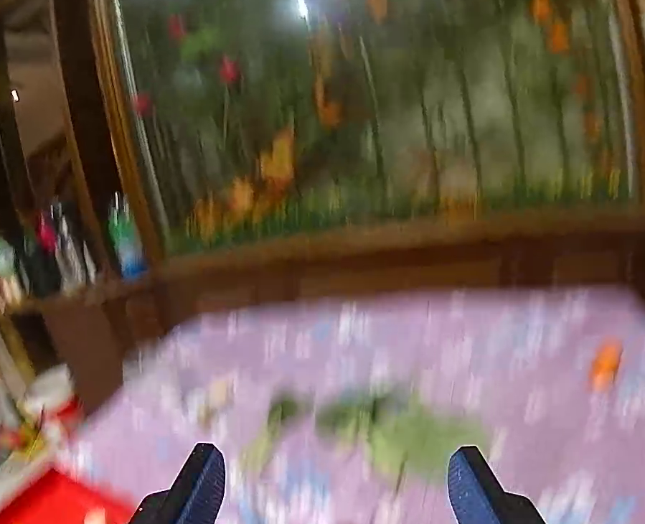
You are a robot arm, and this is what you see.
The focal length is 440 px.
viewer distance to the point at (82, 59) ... 1.53 m
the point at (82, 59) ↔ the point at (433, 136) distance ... 1.45 m
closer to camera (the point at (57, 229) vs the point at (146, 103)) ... the point at (146, 103)
